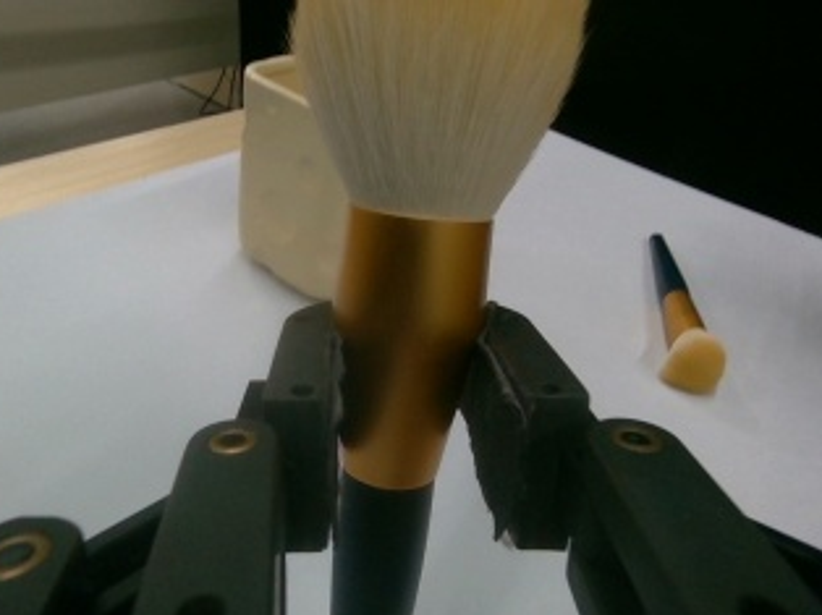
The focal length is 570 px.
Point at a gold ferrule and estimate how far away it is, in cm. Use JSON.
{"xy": [412, 291], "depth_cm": 8.0}
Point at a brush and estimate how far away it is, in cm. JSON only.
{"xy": [692, 367], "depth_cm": 30.6}
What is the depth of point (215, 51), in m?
1.725
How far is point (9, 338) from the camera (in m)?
0.263
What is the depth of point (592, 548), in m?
0.068
